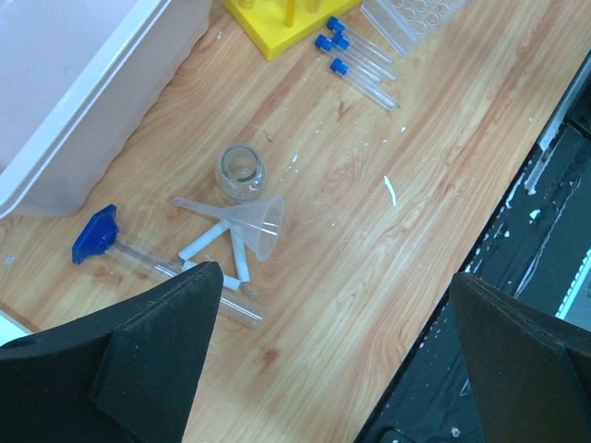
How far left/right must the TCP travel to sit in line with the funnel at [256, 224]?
7.5cm to the left

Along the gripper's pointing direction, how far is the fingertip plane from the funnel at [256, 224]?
15.2cm

